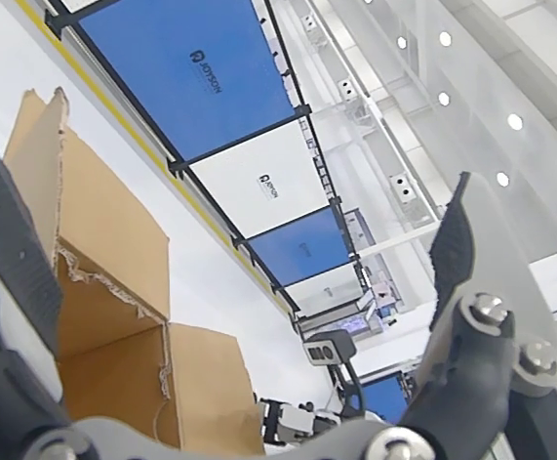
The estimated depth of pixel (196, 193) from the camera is 12.7 feet.
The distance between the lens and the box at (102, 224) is 1.6 feet.
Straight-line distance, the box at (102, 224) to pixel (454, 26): 24.4 feet.
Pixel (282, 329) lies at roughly 17.5 feet from the camera.
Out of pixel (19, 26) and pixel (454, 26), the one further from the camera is pixel (454, 26).
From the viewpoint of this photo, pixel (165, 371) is 1.8 feet away.
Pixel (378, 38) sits 26.6 feet from the camera.
